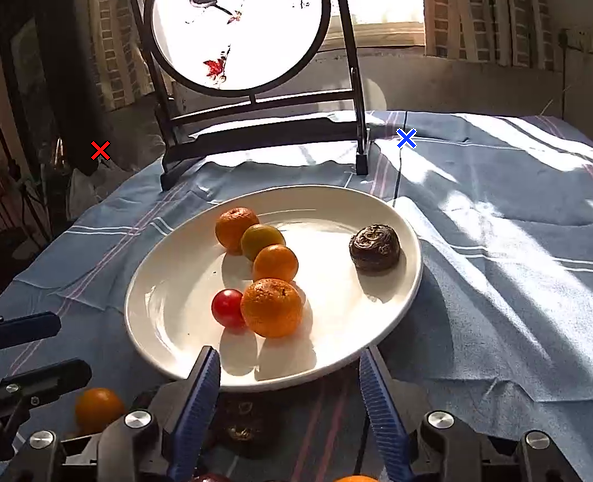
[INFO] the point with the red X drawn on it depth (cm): 151
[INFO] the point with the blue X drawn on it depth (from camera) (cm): 57
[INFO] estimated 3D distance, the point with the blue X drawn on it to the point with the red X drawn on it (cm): 155
